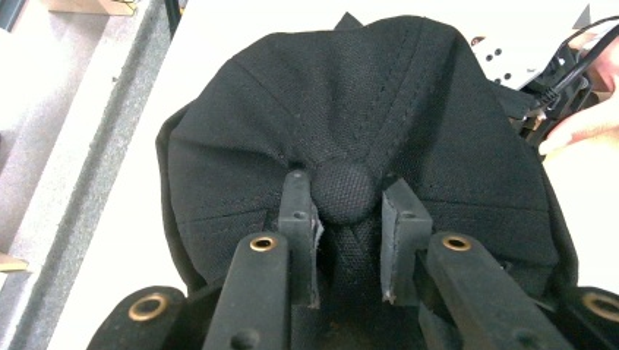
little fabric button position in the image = <343, 192>
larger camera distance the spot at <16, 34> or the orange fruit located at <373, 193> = Orange fruit not found
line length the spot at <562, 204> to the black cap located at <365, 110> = 30.6cm
